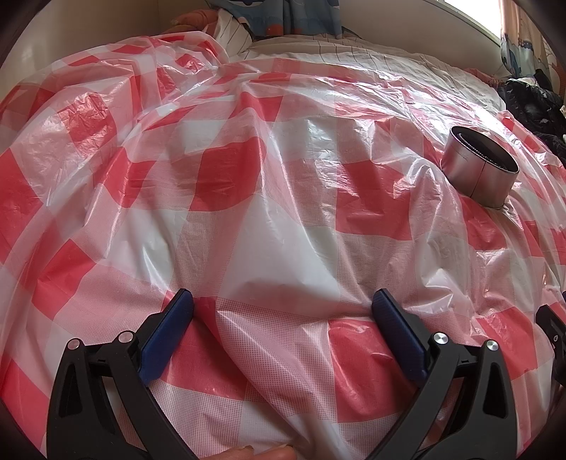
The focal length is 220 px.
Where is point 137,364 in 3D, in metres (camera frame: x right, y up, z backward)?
(-0.052, -0.049, -0.055)

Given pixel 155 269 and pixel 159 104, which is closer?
pixel 155 269

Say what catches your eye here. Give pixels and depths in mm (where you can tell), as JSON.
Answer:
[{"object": "red-and-white checked plastic sheet", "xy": [268, 226], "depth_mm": 113}, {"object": "round silver tin", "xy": [477, 164]}]

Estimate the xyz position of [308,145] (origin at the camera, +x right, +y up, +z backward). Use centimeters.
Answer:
(2.0, 6.1, -14.9)

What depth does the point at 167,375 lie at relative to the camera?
2.88 inches

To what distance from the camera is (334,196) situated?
125mm

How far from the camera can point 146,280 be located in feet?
0.347

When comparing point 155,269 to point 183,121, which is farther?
point 183,121

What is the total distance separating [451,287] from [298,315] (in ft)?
0.300

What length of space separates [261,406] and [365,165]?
0.497 feet

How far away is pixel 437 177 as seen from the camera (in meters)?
0.143

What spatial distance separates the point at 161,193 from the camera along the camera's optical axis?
0.476 feet

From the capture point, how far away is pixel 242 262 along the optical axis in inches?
3.98

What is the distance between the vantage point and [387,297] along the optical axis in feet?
0.297

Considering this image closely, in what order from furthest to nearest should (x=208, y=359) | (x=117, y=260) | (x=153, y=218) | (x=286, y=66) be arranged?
(x=286, y=66) → (x=153, y=218) → (x=117, y=260) → (x=208, y=359)

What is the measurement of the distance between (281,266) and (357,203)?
0.059 m

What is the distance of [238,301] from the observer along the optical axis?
93mm

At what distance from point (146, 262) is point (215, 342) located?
0.214 ft
